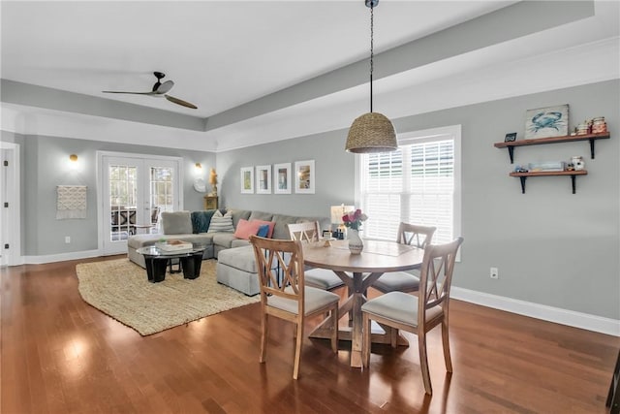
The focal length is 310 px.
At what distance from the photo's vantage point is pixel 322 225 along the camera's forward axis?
5047mm

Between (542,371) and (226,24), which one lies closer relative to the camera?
(542,371)

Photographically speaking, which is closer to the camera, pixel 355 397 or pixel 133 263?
pixel 355 397

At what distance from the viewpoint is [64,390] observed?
2.07 meters

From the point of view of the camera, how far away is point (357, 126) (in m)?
2.52

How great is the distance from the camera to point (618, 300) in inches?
112

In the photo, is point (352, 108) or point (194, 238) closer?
point (352, 108)

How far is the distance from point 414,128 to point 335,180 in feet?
5.00

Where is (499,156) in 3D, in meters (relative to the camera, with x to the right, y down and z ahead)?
(2.12, -0.56, 3.49)

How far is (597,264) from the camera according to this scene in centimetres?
296

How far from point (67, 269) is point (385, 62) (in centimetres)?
593

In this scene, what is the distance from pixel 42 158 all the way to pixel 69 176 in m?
0.50

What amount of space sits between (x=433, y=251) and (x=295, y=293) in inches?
38.9

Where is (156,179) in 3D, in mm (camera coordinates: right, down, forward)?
(-3508, -620, 7133)

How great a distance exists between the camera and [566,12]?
250cm

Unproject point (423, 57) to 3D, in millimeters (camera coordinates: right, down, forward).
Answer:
(1216, -1593, 3334)

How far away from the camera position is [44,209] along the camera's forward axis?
226 inches

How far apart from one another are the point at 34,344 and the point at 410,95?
15.7ft

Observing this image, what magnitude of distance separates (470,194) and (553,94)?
126cm

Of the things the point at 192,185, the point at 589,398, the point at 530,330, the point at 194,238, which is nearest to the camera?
the point at 589,398

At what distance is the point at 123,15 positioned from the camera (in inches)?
115

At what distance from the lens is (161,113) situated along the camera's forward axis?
6262 mm

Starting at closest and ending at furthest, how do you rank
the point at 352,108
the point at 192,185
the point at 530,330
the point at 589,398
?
the point at 589,398
the point at 530,330
the point at 352,108
the point at 192,185
